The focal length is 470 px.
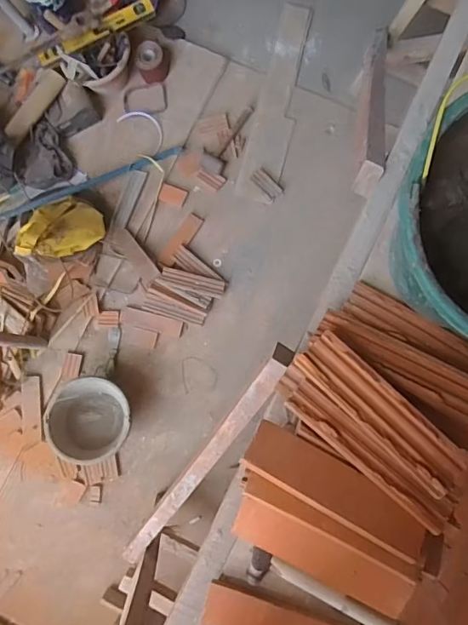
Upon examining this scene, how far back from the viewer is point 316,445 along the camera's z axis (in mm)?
625

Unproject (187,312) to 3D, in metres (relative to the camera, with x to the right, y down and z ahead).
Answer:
(-0.169, 0.002, 1.724)

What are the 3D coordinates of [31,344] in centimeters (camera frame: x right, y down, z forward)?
(-73.0, 11.5, 170.7)

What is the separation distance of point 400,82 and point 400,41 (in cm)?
11.0

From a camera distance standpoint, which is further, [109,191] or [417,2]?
[109,191]

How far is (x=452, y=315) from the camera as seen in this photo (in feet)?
1.618

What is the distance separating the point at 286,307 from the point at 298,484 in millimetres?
1156

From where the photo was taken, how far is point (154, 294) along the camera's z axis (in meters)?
1.726

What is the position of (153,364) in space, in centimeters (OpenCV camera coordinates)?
(-29.3, 18.8, 172.4)

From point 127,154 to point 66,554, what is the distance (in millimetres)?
1515

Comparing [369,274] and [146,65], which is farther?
[146,65]

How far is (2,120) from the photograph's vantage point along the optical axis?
5.708 ft

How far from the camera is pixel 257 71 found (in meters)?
1.763

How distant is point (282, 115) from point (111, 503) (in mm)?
1551

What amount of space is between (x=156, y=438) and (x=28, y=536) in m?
0.559

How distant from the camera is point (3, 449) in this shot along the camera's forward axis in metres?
1.735

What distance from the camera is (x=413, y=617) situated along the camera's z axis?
1.076 meters

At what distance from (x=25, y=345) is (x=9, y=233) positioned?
1.425 ft

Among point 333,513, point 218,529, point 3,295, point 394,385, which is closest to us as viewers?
point 333,513

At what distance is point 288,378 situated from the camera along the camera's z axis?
2.174ft

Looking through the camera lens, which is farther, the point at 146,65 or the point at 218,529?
the point at 146,65

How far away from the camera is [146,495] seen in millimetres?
1698

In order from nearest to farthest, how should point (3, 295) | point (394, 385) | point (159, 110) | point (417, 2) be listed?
1. point (394, 385)
2. point (417, 2)
3. point (3, 295)
4. point (159, 110)
